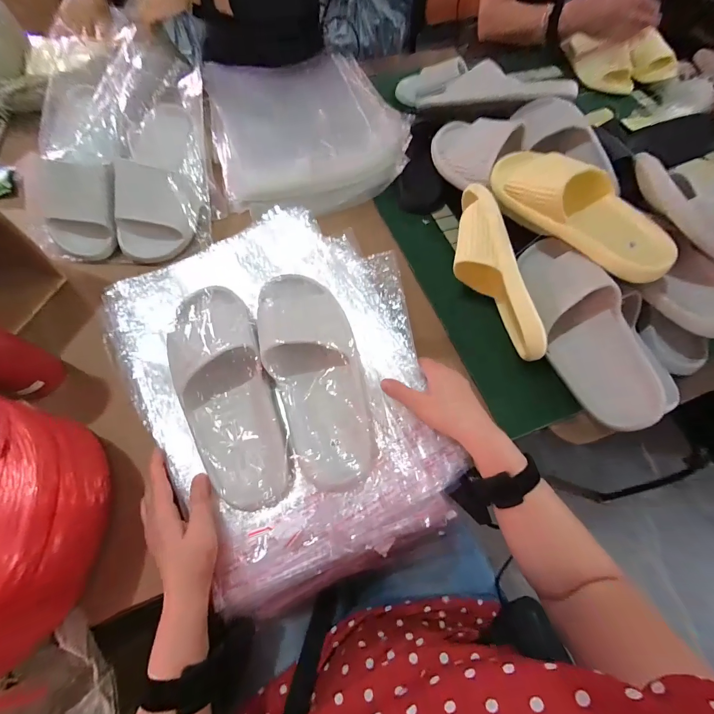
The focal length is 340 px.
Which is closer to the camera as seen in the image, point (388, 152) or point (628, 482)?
point (388, 152)

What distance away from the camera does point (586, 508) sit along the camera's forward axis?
1.147 meters

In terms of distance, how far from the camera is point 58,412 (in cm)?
45.6

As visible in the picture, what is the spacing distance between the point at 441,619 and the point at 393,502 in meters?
0.187

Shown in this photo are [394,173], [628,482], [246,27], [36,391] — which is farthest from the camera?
[628,482]

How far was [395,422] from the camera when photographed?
0.424 m

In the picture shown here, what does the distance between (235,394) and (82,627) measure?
29.4cm

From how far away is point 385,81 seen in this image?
2.752 feet

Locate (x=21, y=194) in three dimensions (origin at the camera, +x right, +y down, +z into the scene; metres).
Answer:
(-0.617, -0.299, 0.620)

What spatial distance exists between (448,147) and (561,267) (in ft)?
0.902

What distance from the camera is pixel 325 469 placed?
39.6cm

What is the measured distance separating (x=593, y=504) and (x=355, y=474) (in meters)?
1.148

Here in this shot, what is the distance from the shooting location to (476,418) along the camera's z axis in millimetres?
391

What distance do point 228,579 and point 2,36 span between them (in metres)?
1.255

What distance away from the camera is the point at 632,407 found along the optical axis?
0.432 meters

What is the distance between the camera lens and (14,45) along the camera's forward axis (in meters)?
0.785

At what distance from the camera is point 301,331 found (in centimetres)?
41.2

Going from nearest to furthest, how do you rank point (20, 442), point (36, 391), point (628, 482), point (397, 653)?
point (20, 442) → point (397, 653) → point (36, 391) → point (628, 482)

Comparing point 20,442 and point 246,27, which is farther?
point 246,27

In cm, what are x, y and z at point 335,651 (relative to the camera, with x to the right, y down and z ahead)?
(-2.7, 35.8, 40.9)

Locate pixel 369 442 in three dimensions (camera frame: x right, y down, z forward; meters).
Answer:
(0.016, 0.104, 0.410)

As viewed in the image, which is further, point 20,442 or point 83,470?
point 83,470

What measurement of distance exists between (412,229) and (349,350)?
34.7 cm
